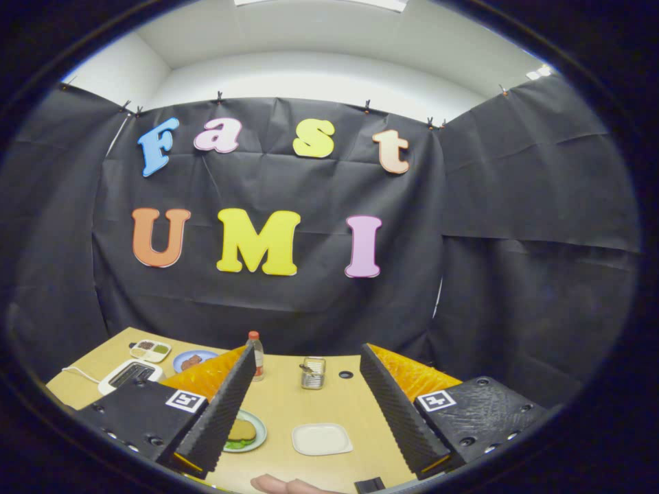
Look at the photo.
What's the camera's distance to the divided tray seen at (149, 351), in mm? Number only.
542
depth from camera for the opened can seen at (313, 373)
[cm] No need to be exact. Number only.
60
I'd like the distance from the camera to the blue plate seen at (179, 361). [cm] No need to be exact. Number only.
57
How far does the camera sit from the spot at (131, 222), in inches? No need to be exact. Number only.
29
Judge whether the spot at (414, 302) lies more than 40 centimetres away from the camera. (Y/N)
Y
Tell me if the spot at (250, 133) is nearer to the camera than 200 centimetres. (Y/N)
Y
